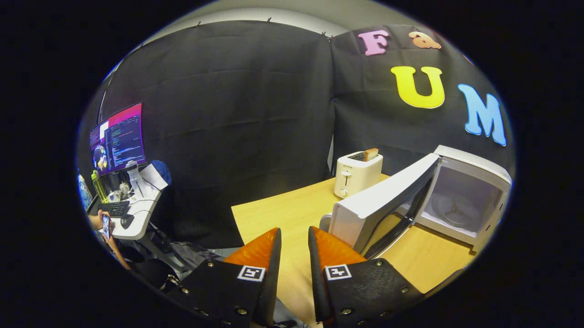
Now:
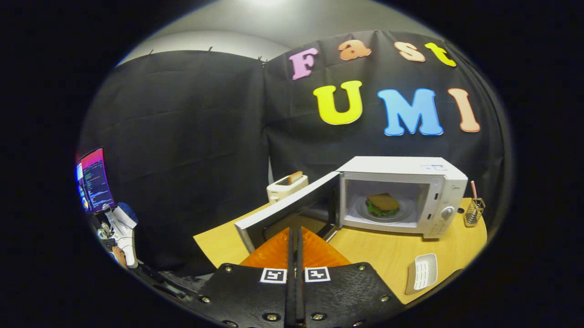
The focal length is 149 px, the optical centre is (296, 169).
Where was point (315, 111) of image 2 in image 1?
[393, 89]
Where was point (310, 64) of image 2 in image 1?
[383, 43]
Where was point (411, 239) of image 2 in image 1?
[464, 250]
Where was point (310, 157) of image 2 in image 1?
[383, 137]
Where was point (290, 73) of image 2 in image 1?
[361, 48]
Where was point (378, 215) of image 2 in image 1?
[451, 217]
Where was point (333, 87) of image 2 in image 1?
[412, 69]
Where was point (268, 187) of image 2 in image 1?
[338, 160]
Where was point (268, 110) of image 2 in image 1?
[338, 82]
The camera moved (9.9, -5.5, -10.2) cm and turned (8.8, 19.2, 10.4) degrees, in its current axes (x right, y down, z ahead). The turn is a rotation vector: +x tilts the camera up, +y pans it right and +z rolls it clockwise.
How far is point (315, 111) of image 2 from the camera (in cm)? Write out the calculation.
In image 1: (393, 89)
Lens distortion: too large to triangulate
Depth ≈ 92.6 cm
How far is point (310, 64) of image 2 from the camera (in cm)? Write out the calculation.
In image 1: (383, 43)
Lens distortion: too large to triangulate
Depth ≈ 84.3 cm
